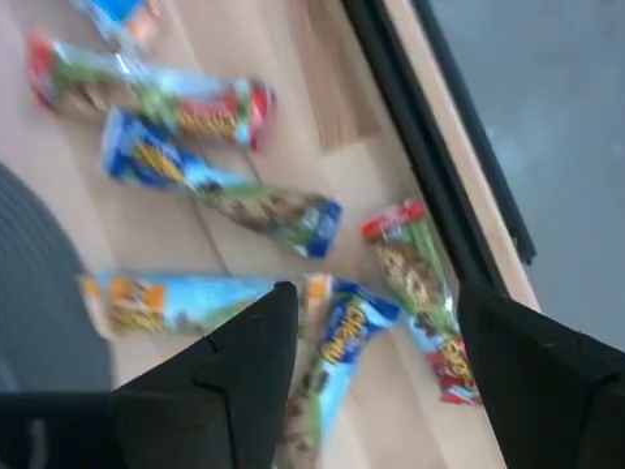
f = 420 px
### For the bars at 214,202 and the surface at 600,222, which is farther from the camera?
The surface at 600,222

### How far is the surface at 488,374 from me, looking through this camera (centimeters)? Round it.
Approx. 9 cm

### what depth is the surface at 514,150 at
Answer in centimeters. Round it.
Approx. 114 cm

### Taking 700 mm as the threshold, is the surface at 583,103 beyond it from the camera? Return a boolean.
True

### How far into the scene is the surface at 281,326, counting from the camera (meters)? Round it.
Approx. 0.09 m

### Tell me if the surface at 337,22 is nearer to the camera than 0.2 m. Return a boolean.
False

